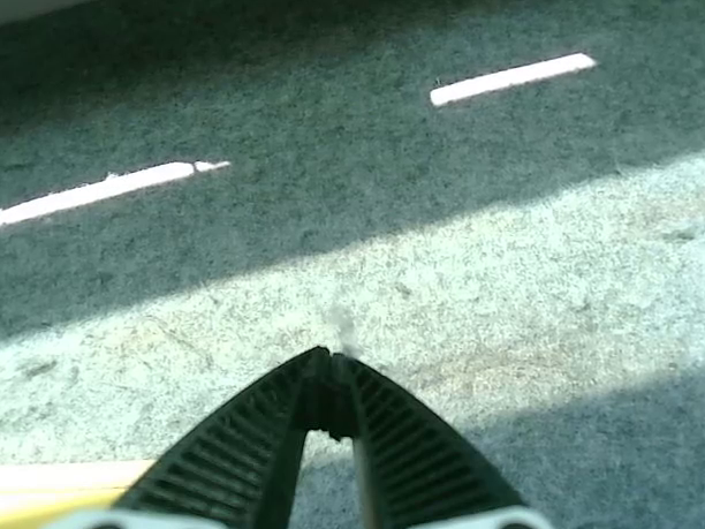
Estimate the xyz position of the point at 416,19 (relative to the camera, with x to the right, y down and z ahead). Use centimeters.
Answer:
(3.7, -14.3, 30.4)

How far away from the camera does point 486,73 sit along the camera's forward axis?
27.9 centimetres

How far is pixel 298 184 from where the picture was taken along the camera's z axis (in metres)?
0.260

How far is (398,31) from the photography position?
30.2 cm

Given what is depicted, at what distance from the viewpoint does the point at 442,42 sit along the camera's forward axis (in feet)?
0.962

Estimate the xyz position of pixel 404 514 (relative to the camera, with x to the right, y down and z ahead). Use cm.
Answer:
(0.8, 3.8, 8.0)

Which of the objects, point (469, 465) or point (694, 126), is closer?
point (469, 465)

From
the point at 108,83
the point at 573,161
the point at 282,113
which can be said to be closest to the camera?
the point at 573,161

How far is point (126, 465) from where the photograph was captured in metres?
0.205

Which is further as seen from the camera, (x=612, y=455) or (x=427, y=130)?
(x=427, y=130)

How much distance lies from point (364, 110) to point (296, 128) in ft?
0.123

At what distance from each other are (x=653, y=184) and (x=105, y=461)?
264 mm

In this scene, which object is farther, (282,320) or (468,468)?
(282,320)

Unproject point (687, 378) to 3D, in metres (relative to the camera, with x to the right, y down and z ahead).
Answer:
(0.127, 0.043, 0.196)

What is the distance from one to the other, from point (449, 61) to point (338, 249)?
0.129 meters

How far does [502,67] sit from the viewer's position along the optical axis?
0.280 metres

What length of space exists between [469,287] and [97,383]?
16.4 cm

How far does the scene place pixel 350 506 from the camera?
19.0cm

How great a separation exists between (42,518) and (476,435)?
0.166m

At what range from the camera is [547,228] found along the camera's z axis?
0.232 meters

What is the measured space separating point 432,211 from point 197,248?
11.3 centimetres

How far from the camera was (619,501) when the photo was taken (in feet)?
0.593

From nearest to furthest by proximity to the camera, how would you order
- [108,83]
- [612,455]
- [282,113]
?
1. [612,455]
2. [282,113]
3. [108,83]
